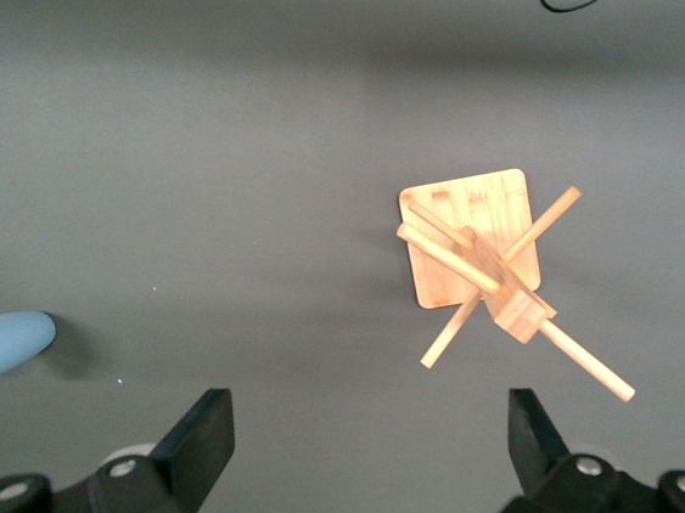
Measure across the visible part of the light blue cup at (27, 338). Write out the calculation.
Actual size ≈ 6.6 cm
Opposite edges: (27, 311), (27, 359)
Apparent size = 359 - 311 = 48 px
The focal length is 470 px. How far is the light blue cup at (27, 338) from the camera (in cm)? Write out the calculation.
Distance from the camera = focal length × actual size / apparent size = 470 × 6.6 / 48 = 64.6 cm
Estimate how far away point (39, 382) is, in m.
0.68
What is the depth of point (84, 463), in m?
0.69
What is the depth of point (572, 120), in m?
0.58
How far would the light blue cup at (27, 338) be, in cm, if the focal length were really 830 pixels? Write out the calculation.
Distance from the camera = focal length × actual size / apparent size = 830 × 6.6 / 48 = 114.1 cm
